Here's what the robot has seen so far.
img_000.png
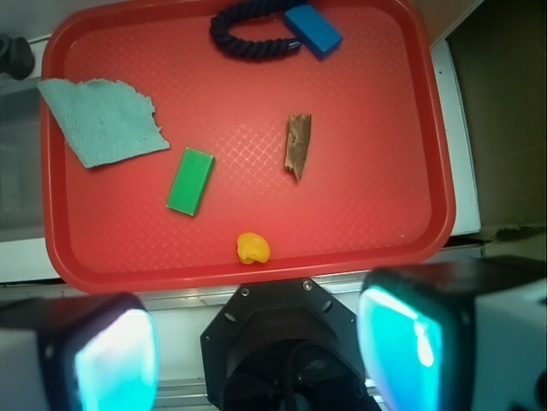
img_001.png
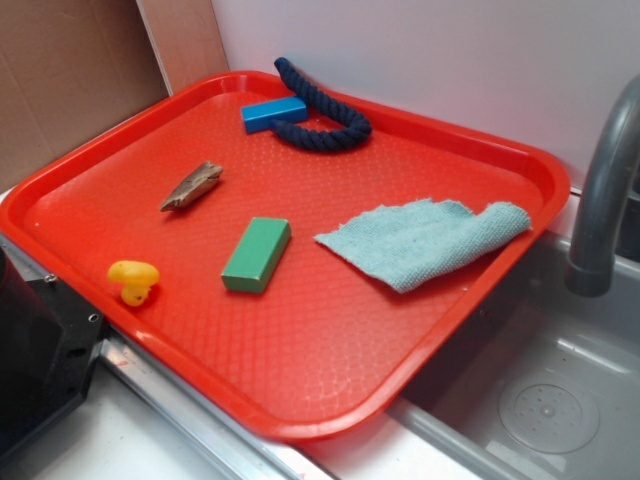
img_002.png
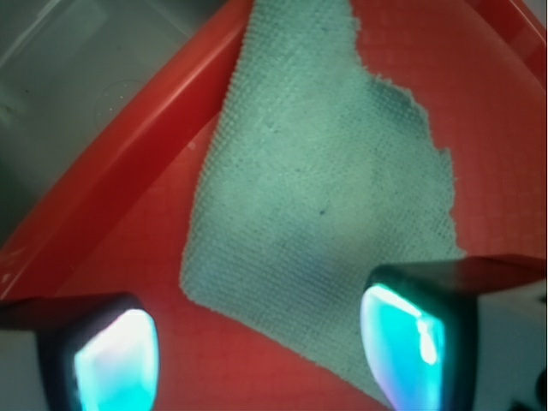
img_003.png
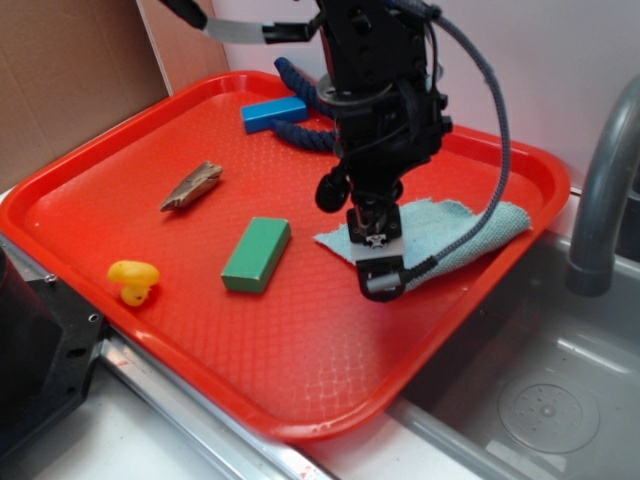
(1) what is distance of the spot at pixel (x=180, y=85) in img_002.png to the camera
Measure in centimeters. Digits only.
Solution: 8.0
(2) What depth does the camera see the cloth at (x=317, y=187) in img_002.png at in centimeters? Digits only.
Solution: 8.7
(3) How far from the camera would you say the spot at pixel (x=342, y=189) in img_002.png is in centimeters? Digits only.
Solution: 8.8
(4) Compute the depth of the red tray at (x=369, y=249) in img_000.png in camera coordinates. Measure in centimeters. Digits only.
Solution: 27.7
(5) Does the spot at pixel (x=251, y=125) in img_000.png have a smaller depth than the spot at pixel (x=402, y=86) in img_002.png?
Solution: No
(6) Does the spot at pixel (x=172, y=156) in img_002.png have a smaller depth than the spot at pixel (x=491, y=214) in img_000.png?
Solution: Yes
